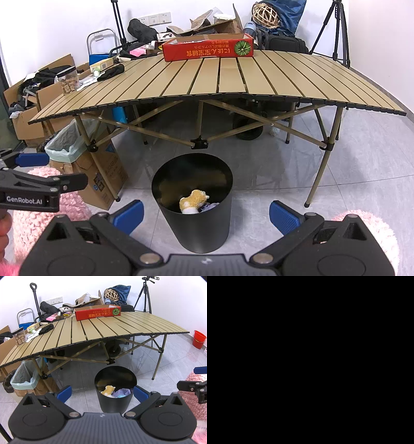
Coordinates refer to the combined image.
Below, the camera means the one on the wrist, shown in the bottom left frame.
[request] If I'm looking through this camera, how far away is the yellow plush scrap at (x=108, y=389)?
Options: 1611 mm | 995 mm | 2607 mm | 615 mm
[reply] 615 mm
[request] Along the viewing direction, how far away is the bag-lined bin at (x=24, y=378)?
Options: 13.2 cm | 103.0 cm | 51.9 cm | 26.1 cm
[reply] 51.9 cm
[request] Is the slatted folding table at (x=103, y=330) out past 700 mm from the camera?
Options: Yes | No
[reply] No
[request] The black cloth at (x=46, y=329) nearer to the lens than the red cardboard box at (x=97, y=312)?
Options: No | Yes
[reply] Yes
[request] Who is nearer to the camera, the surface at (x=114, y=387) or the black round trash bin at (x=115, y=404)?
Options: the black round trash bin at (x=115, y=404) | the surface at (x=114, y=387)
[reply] the black round trash bin at (x=115, y=404)
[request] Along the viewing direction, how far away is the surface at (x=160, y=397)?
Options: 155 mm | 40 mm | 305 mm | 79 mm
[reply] 79 mm
